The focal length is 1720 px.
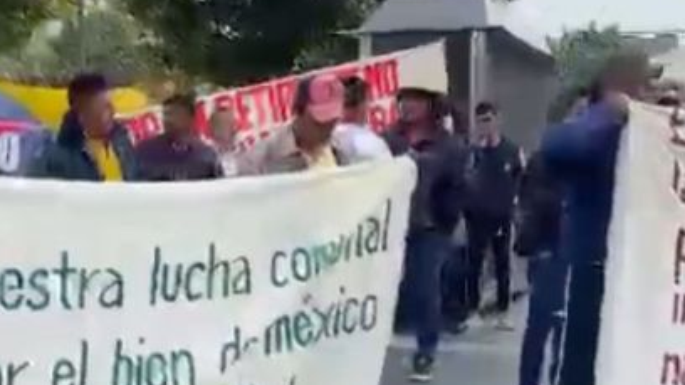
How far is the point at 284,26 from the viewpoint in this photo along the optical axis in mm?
24418

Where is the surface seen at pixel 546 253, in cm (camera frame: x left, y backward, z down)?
(-100, -840, 30)

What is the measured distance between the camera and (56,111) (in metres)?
16.1

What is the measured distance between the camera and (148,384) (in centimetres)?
562

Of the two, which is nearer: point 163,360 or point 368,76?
point 163,360

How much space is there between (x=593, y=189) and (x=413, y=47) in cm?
863

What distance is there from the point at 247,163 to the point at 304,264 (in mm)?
1930

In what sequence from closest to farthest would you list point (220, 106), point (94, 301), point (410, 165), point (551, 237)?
1. point (94, 301)
2. point (410, 165)
3. point (551, 237)
4. point (220, 106)

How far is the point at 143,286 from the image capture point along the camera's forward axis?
5576 millimetres

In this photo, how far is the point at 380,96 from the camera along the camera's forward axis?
12.9m

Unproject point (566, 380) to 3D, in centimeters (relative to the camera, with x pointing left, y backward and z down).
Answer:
(-83, -637, 70)

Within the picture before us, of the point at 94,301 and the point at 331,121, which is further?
the point at 331,121

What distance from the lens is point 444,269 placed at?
1148cm

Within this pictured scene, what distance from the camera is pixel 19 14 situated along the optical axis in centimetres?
3217

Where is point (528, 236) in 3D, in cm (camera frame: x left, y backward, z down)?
(-94, -871, 22)

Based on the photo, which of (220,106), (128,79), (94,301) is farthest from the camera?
(128,79)

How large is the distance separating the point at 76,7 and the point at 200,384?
31408 mm

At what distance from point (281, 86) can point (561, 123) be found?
6225mm

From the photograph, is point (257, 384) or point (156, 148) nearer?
point (257, 384)

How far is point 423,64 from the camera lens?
13.3 m

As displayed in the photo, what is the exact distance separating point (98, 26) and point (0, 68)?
23.1 metres

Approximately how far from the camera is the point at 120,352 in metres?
5.52

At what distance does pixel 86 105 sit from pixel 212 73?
18263mm
